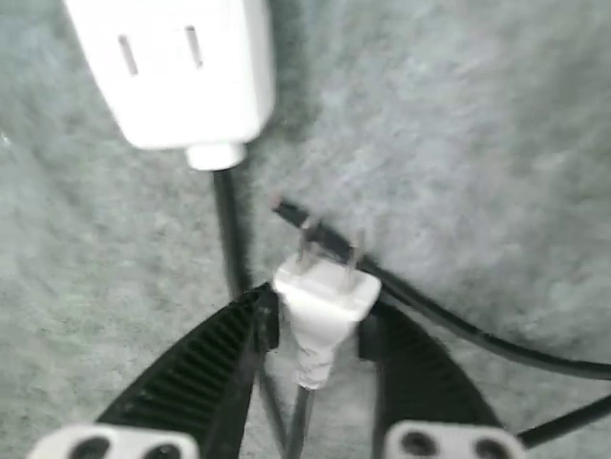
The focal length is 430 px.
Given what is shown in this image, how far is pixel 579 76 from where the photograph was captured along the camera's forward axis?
0.082m

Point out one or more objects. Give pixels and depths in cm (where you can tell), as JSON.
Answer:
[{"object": "white two-prong plug", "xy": [326, 296], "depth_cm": 10.7}, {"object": "white outlet socket", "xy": [176, 67]}]

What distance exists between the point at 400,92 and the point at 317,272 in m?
0.048

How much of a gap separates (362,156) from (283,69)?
25 millimetres

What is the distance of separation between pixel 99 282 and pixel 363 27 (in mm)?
102

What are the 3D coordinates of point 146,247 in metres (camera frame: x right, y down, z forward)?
(-0.046, 0.005, 0.119)

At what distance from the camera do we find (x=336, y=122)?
0.309 feet

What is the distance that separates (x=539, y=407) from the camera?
0.421ft

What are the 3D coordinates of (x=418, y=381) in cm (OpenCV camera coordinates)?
(2.2, 3.1, 9.0)

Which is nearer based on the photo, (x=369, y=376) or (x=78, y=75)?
(x=78, y=75)

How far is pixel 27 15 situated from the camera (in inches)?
3.63

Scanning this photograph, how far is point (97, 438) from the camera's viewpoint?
0.239 feet

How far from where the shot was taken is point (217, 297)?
125 millimetres

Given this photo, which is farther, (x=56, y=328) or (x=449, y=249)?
(x=56, y=328)

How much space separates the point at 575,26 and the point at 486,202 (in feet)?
0.123

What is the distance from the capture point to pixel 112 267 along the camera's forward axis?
125 mm

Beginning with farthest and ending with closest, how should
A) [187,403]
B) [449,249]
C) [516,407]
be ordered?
[516,407], [449,249], [187,403]

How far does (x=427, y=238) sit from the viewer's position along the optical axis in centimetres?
10.5
